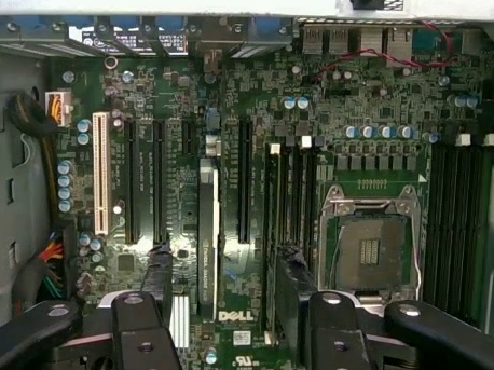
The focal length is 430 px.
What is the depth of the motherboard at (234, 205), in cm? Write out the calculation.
Physical span ≈ 28.7 cm
Edges: (62, 217), (448, 192)
Span in pixels = √((448 − 62)² + (217 − 192)²) = 387 px
Depth = focal length × physical span / span in pixels = 430 × 28.7 / 387 = 31.9 cm
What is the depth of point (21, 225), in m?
0.26
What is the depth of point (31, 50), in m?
0.24
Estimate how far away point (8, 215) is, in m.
0.24
